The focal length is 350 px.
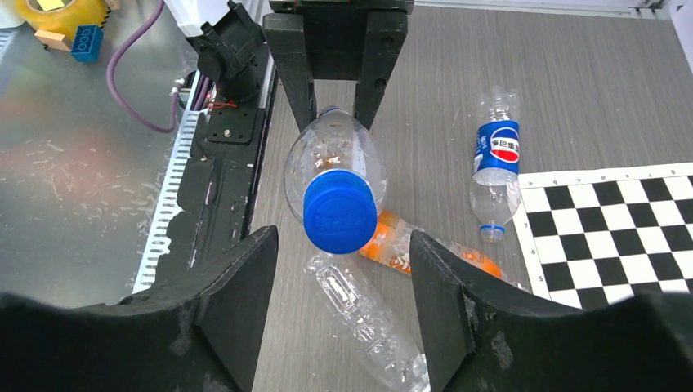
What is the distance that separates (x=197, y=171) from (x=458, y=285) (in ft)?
1.65

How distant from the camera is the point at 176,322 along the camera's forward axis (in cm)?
6.4

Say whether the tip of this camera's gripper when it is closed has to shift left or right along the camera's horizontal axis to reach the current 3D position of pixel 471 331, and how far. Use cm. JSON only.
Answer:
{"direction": "right", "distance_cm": 2.8}

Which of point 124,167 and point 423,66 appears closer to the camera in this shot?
point 124,167

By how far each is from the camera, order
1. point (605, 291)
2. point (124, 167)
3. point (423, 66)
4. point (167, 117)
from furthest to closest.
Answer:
point (423, 66) > point (167, 117) > point (124, 167) > point (605, 291)

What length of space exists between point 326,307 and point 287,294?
54mm

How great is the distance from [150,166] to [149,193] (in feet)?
0.15

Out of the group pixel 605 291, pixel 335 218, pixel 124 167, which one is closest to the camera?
pixel 335 218

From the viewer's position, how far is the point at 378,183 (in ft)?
0.62

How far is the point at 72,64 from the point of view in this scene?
1.958 ft

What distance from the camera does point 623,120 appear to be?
56.3 centimetres

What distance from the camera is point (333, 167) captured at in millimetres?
181

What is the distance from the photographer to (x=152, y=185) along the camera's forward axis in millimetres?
511

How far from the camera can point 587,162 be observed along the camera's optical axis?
53.3 cm

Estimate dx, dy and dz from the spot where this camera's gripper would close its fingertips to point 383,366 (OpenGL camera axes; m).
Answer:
(0.041, -0.164, -0.227)

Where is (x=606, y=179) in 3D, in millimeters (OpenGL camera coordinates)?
(385, 27, -522)

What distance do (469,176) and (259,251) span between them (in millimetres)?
457

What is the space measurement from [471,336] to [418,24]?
0.67 metres

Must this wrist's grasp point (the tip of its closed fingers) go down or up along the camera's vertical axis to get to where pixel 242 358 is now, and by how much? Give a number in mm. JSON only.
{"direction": "down", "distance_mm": 30}

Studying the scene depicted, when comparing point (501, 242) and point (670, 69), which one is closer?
point (501, 242)

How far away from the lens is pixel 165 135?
544mm

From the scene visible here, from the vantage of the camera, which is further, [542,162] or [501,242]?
[542,162]

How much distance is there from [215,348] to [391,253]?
0.35 metres

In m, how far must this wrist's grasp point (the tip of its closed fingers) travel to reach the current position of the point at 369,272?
0.33

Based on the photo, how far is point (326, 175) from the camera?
0.15 metres

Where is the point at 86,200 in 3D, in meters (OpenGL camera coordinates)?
(-0.376, -0.005, -0.501)

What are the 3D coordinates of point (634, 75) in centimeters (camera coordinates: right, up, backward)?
(49.0, 20.8, -59.9)
